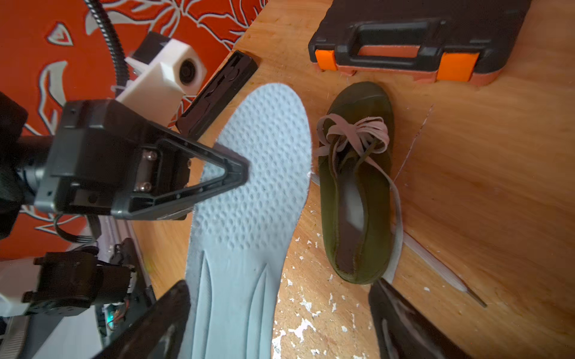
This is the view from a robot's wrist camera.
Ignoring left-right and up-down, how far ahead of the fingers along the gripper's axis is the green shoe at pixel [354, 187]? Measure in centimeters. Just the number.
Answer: 14.5
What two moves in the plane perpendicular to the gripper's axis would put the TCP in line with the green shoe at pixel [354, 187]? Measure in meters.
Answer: 0.084 right; 0.030 down
